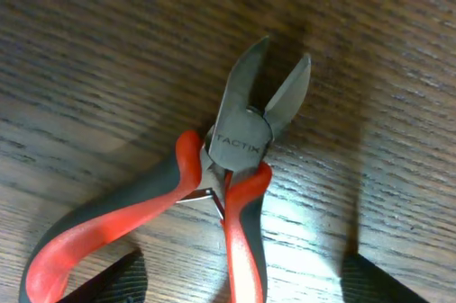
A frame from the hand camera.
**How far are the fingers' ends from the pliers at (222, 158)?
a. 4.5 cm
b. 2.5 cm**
a

